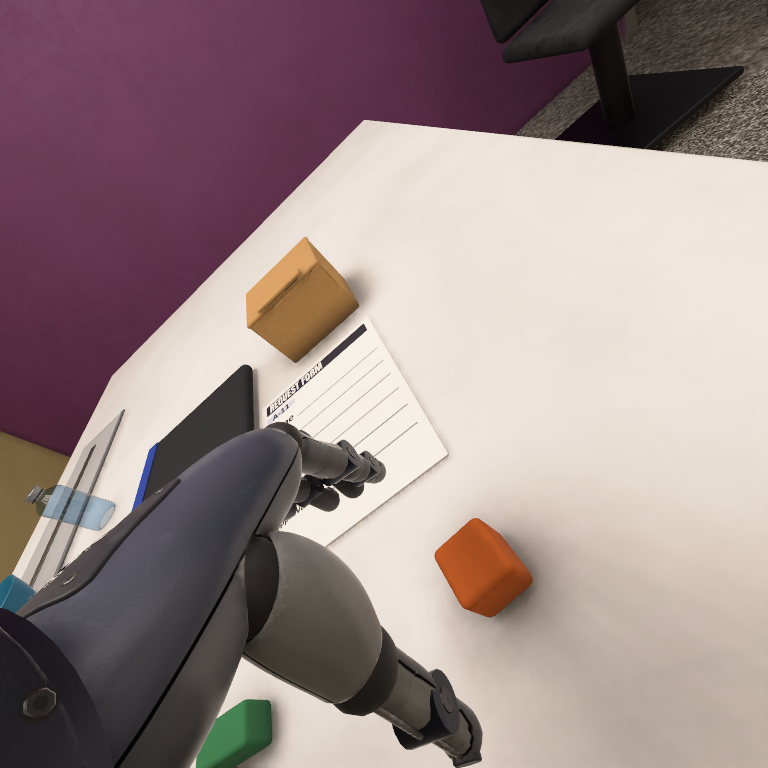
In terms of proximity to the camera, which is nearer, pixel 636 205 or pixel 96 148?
pixel 636 205

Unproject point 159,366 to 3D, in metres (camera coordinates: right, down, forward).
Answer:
(-0.691, -0.054, 1.152)

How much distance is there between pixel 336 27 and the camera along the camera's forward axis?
5.588 ft

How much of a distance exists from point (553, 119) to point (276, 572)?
259.1 cm

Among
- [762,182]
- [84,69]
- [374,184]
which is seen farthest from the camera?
[84,69]

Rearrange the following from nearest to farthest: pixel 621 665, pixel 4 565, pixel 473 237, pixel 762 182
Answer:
pixel 621 665
pixel 762 182
pixel 473 237
pixel 4 565

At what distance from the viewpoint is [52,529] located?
2.866 feet

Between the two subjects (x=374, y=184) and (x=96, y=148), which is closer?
(x=374, y=184)

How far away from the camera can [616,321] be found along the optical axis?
0.980ft

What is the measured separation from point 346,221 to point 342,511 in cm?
67.5

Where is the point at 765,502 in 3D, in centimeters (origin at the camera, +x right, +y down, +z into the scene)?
(19.6, 6.1, 19.2)

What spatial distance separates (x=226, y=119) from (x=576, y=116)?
172.6 cm

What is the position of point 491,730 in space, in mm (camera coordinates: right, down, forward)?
(60, 193, 208)

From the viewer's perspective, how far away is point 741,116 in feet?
4.163

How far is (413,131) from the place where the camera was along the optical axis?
89.3 centimetres

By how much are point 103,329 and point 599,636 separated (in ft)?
8.696

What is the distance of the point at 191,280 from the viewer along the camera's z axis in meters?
2.140

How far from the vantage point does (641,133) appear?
140.4 centimetres

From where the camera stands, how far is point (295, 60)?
5.669 feet

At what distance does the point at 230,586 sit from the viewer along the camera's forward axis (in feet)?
0.252

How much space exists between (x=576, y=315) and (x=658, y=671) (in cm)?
24.7

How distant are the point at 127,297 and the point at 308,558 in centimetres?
251.1
